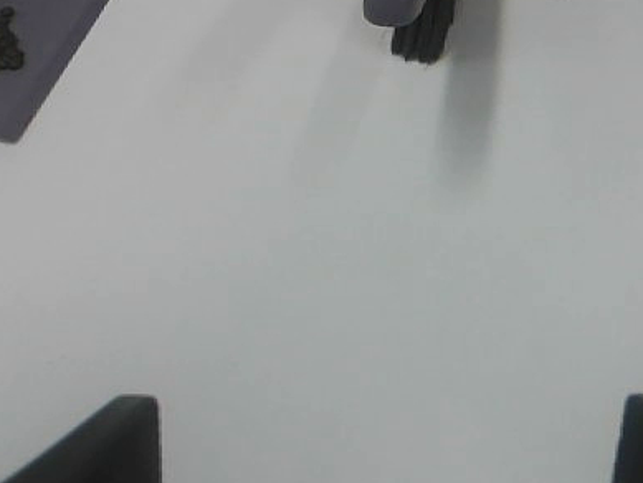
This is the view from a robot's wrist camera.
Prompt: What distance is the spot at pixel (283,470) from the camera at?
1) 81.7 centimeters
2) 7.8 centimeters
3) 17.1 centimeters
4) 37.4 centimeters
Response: 4)

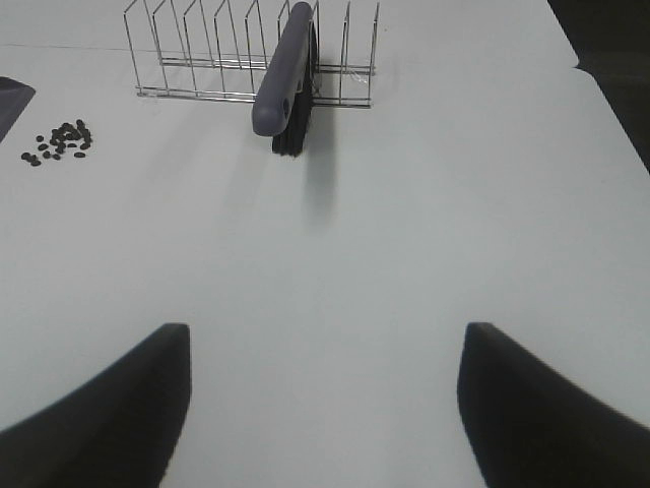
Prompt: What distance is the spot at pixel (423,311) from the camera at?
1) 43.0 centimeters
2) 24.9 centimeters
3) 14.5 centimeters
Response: 1)

